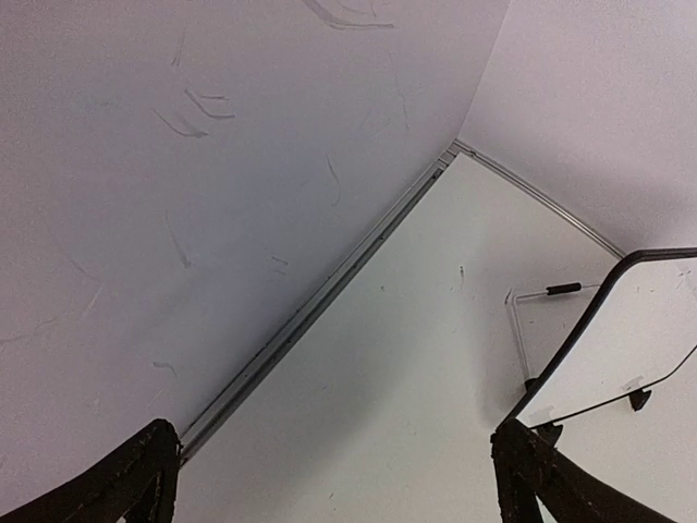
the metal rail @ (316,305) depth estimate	0.372 m
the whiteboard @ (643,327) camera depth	0.206 m
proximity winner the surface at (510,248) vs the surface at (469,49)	The surface at (469,49)
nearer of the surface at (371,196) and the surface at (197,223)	The surface at (197,223)
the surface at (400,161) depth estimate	0.387 m
